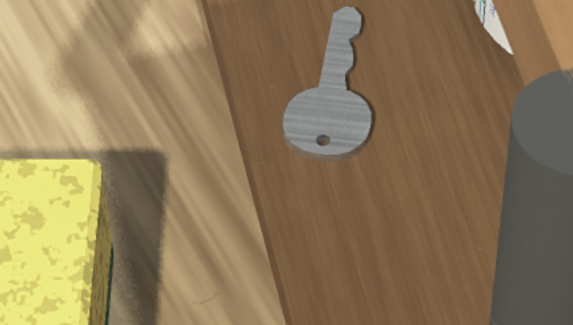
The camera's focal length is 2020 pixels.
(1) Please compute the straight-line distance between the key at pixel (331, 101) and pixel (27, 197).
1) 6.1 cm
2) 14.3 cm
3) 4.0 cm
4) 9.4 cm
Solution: 4
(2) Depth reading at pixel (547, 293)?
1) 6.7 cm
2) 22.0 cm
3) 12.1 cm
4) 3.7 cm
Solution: 2
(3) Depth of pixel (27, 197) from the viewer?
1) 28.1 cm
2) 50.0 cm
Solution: 2
